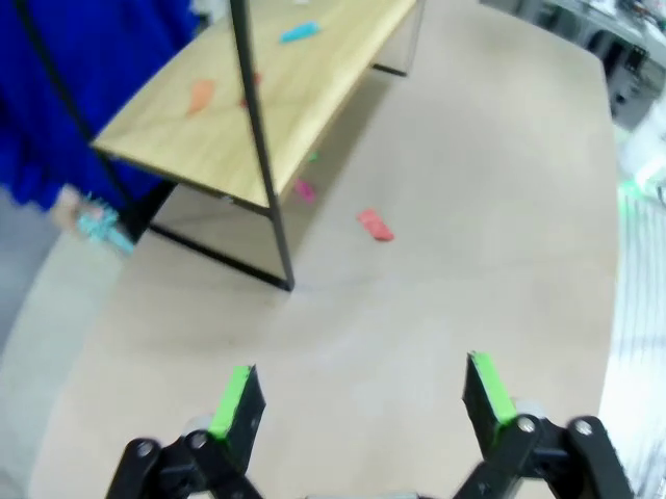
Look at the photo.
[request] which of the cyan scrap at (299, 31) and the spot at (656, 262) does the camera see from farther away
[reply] The spot at (656, 262).
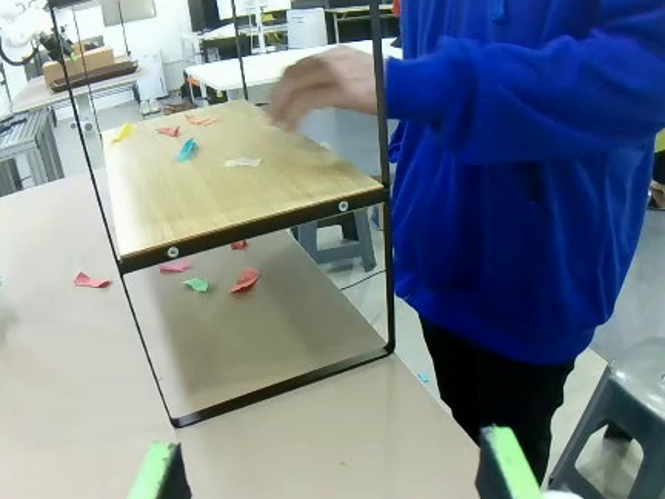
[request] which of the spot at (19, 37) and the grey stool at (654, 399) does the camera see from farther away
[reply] The spot at (19, 37).
